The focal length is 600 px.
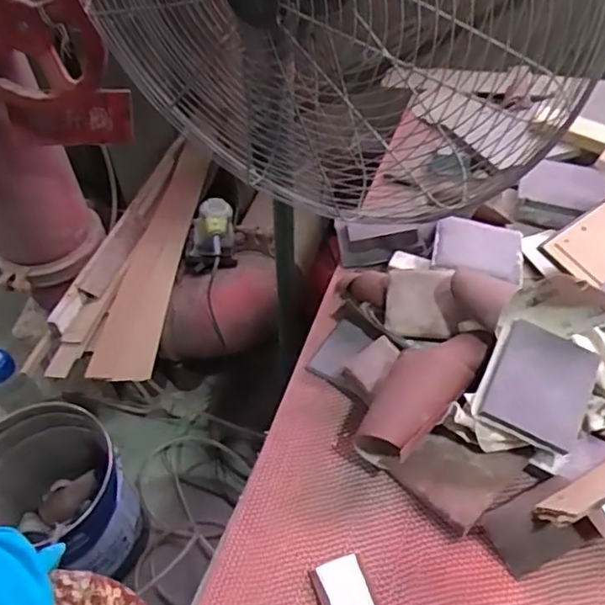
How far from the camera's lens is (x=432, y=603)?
0.585 meters

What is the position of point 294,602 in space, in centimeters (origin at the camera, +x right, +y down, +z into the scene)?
(-0.8, 30.1, 58.9)

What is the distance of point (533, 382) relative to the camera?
25.56 inches

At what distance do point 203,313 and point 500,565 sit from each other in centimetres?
87.4

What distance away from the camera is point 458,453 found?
671mm

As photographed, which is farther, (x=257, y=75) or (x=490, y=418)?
(x=257, y=75)

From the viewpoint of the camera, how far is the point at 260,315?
1.393 metres

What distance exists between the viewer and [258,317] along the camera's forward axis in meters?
1.392

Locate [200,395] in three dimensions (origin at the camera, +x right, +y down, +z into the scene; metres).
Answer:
(-0.271, 0.247, 1.583)

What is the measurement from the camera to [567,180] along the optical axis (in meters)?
0.844

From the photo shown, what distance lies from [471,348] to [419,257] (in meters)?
0.195

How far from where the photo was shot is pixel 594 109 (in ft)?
3.428

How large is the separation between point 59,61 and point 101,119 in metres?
0.148

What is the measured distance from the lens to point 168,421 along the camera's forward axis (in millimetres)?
1520

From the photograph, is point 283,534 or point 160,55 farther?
point 160,55

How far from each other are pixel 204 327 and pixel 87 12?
0.683 metres

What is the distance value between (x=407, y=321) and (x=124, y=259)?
752 mm

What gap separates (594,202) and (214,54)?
54.6 cm

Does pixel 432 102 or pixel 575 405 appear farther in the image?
pixel 432 102

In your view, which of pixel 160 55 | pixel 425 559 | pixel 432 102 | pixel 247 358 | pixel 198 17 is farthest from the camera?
pixel 247 358

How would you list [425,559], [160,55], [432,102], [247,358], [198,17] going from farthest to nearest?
[247,358] > [432,102] > [160,55] > [198,17] > [425,559]

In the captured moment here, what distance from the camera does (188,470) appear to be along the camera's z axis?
1421 mm

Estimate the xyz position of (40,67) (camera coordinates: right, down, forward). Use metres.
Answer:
(-0.390, -0.349, 0.901)
